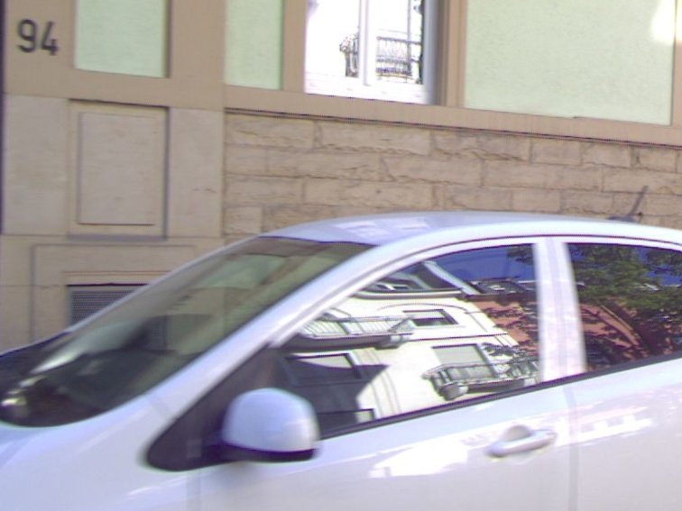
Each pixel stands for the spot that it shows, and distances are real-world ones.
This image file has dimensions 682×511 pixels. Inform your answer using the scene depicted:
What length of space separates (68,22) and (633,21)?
4594 millimetres

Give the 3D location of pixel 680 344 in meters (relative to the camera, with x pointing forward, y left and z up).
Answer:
(2.72, -1.09, -0.28)

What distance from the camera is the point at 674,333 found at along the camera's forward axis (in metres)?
2.91

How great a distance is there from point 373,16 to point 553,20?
1503 mm

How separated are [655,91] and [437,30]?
2229mm

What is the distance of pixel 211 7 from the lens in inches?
247

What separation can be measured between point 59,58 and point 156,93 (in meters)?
0.60

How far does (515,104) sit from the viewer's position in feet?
23.5

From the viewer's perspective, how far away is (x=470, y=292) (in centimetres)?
262

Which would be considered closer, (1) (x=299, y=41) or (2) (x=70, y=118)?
(2) (x=70, y=118)

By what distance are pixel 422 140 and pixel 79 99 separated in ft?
7.86

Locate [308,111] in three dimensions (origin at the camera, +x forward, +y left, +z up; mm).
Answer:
(6592, 212, 1004)

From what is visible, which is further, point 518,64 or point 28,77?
point 518,64

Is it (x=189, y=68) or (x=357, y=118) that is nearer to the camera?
(x=189, y=68)

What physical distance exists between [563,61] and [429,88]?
1.23 m

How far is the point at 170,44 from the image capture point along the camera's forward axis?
620 cm

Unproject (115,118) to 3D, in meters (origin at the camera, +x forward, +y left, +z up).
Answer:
(6.15, 1.42, 0.86)

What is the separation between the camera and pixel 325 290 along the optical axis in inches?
92.4

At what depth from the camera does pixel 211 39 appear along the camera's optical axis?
6321 mm

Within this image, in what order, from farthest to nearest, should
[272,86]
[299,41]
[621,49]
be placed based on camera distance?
[621,49] → [299,41] → [272,86]

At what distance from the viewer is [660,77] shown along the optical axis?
25.3 ft

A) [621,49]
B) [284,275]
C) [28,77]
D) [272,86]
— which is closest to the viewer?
[284,275]

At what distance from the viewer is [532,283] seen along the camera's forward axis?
8.56ft
